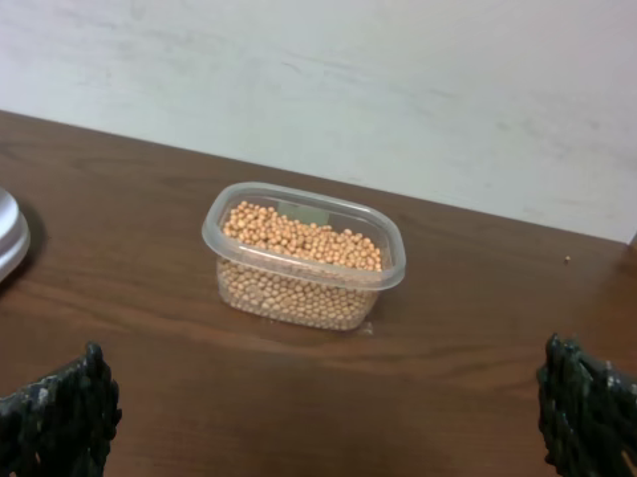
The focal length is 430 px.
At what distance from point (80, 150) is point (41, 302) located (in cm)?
28.5

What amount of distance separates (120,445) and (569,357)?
0.241 m

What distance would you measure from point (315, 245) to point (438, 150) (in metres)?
0.321

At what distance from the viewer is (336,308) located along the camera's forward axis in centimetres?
33.1

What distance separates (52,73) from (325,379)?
1.711 ft

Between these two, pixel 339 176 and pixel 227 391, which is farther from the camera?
pixel 339 176

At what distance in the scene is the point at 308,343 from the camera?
1.098 ft

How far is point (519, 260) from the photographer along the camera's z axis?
0.536m

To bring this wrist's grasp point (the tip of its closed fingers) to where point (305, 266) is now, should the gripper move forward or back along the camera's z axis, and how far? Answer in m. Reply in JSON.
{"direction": "forward", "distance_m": 0.206}

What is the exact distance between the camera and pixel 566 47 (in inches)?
21.28

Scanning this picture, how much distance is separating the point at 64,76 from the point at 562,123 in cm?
66.4

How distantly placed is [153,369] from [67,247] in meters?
0.158

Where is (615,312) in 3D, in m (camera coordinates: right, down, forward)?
(0.333, 0.083, 0.479)

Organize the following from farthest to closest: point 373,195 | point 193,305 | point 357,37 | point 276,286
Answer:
1. point 373,195
2. point 357,37
3. point 193,305
4. point 276,286

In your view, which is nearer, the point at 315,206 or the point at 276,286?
the point at 276,286

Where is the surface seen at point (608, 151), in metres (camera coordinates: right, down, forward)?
(0.416, -0.125, 0.610)

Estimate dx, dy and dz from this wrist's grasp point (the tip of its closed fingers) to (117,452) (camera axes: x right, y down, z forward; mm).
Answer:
(-110, 83, 140)

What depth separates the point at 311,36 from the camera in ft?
1.733

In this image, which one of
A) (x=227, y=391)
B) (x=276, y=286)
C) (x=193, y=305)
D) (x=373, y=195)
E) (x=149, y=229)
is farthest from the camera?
(x=373, y=195)

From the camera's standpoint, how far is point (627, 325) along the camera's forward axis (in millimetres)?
460

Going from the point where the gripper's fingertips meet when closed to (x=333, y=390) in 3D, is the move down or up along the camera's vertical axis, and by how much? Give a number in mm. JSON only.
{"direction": "down", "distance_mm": 72}

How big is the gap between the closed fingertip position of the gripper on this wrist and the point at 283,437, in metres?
0.191

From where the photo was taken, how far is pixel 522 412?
321mm

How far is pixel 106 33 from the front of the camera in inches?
20.58

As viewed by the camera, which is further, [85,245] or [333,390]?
[85,245]

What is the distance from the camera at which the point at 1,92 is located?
555mm

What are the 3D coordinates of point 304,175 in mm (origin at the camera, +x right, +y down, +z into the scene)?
(-20, -89, 611)
